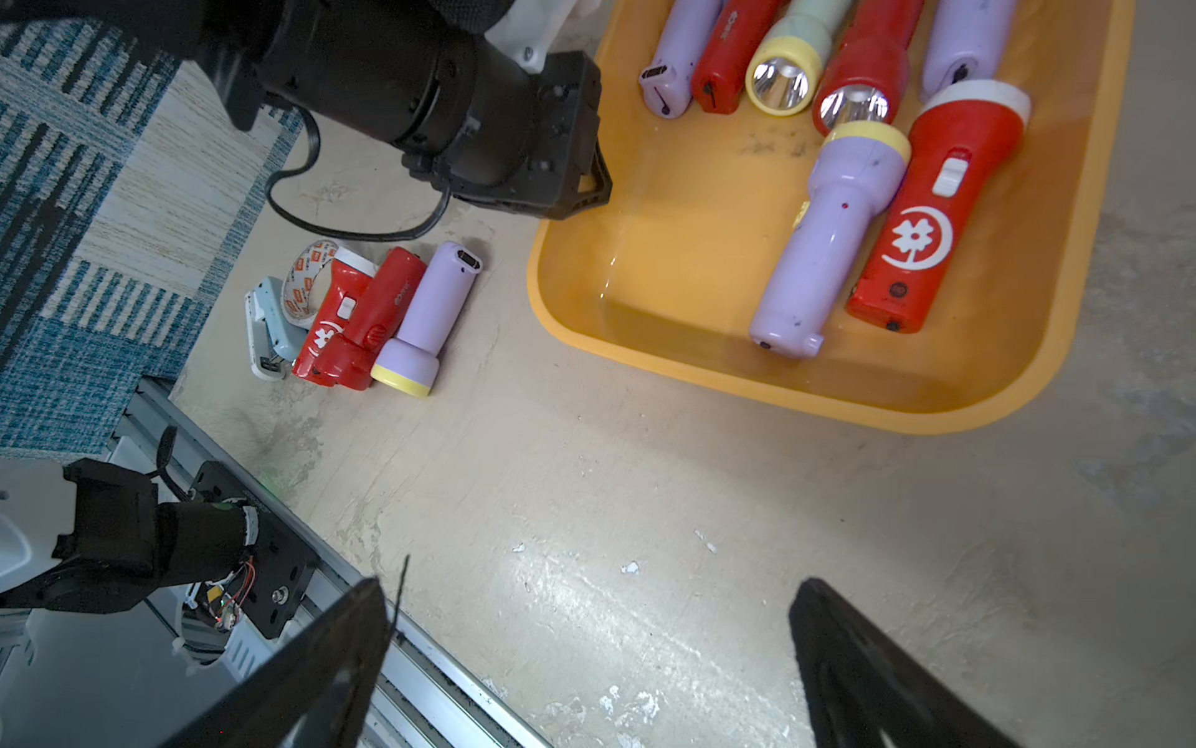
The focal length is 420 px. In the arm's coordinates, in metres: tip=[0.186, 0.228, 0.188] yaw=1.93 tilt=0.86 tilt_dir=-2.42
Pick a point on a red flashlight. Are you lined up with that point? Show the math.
Red flashlight: at (969, 126)
Going straight down, the gripper lands at: (702, 556)
Gap right in the picture ≈ 0.156 m
Gap up in the picture ≈ 0.200 m
Picture right, in the arm's axes = (cos(yaw), sin(yaw)) = (cos(1.93), sin(1.93)) = (-0.352, 0.936)
Picture up, in the arm's axes = (-sin(yaw), cos(yaw)) = (-0.936, -0.352)
Move = gap right × picture right + gap up × picture up = 0.156 × (-0.352, 0.936) + 0.200 × (-0.936, -0.352) = (-0.242, 0.076) m
Goal = tip + move = (0.186, 0.228) + (-0.242, 0.076) = (-0.056, 0.304) m
Distance to move = √((-0.242)² + 0.076²) = 0.254 m
Lined up (within 0.02 m)? 0.254 ≥ 0.02, so no
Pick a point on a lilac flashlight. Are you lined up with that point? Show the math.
Lilac flashlight: at (857, 175)
Going straight down, the gripper lands at: (702, 556)
Gap right in the picture ≈ 0.104 m
Gap up in the picture ≈ 0.188 m
Picture right, in the arm's axes = (cos(yaw), sin(yaw)) = (cos(1.93), sin(1.93)) = (-0.352, 0.936)
Picture up, in the arm's axes = (-sin(yaw), cos(yaw)) = (-0.936, -0.352)
Move = gap right × picture right + gap up × picture up = 0.104 × (-0.352, 0.936) + 0.188 × (-0.936, -0.352) = (-0.213, 0.031) m
Goal = tip + move = (0.186, 0.228) + (-0.213, 0.031) = (-0.027, 0.259) m
Distance to move = √((-0.213)² + 0.031²) = 0.215 m
Lined up (within 0.02 m)? 0.215 ≥ 0.02, so no
